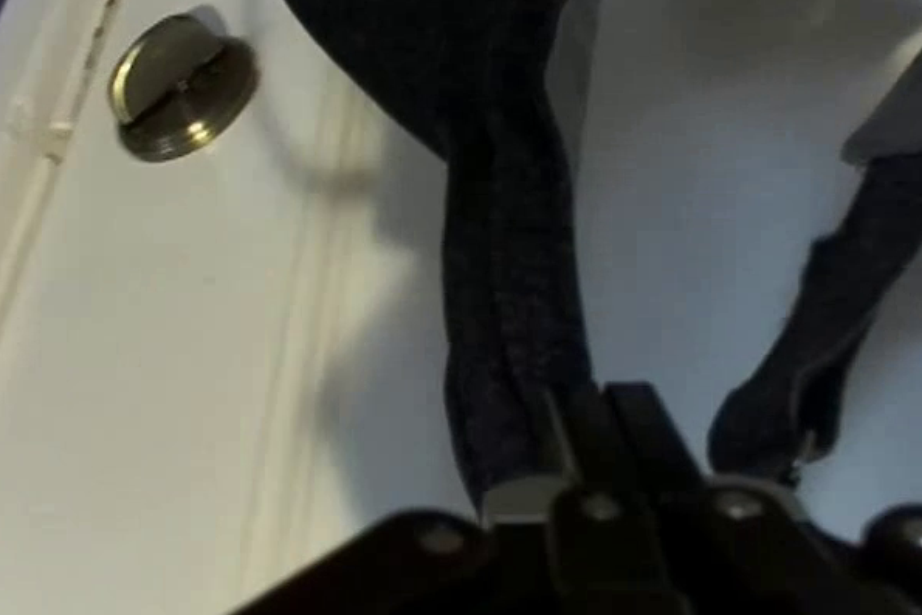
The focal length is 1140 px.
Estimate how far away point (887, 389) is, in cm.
28.5
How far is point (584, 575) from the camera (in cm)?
11.1
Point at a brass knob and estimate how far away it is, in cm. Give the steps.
Location: (185, 72)
Endpoints: (122, 142), (226, 38)
Size in pixels = sqrt((226 - 122)^2 + (142 - 38)^2) = 147 px
Actual size: about 5.8 cm
Depth = focal length * actual size / size in pixels = 1140 * 5.8 / 147 = 45.0 cm
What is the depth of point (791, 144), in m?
0.34
